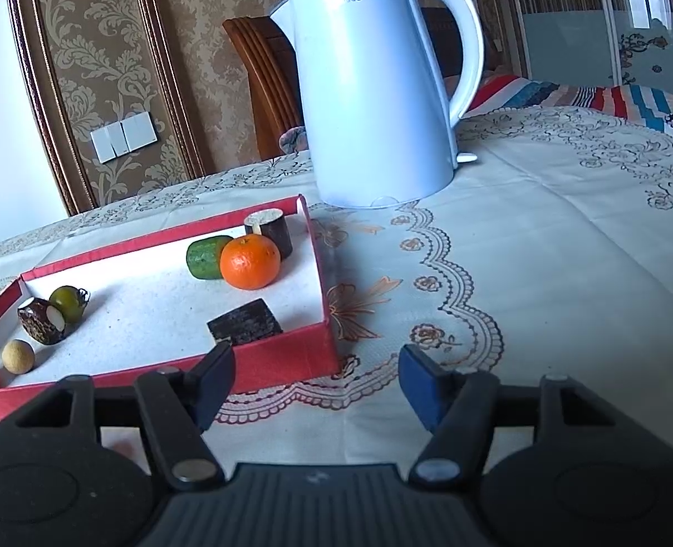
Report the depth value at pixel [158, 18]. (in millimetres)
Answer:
Approximately 944 millimeters.
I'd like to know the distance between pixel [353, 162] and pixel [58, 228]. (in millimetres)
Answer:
Approximately 591 millimeters.
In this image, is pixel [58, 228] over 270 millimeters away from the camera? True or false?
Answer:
True.
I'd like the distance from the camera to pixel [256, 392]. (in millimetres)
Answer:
Approximately 212 millimeters.
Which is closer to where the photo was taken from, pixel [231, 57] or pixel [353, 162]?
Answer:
Pixel [353, 162].
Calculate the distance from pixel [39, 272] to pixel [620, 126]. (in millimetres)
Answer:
Approximately 785 millimeters.
